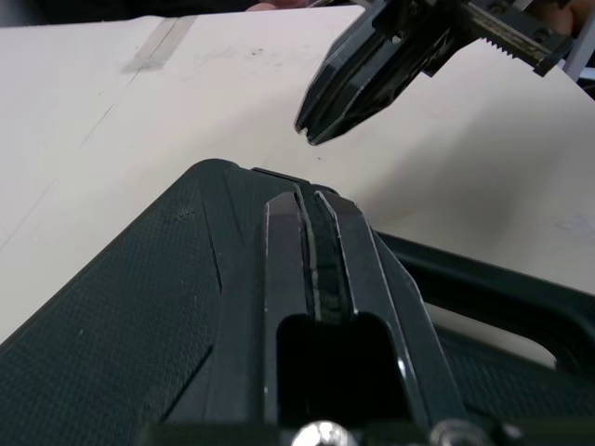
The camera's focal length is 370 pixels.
**Question:** How far is the point at x=107, y=370 from where the picture was taken (mm)? Use a full sentence.
**Answer:** The point at x=107, y=370 lies at roughly 95 millimetres from the camera.

**Question:** What's the distance to the point at x=377, y=64 from the camera position (mm)? Use a full sentence.
**Answer:** The point at x=377, y=64 appears at a camera distance of 139 millimetres.

**Question:** Determine whether the point at x=190, y=62 is positioned farther from the camera than the point at x=423, y=276. Return a boolean.
**Answer:** True

**Question:** In the actual world, the point at x=190, y=62 is how far from the point at x=107, y=370 (mm)? Use a full sentence.
**Answer:** The real-world distance between the point at x=190, y=62 and the point at x=107, y=370 is approximately 395 millimetres.

**Question:** Please determine how far apart the point at x=377, y=64 and the point at x=423, y=276 are. (Unit: mm) Use a full sentence.
**Answer:** The straight-line distance between the point at x=377, y=64 and the point at x=423, y=276 is 82 millimetres.

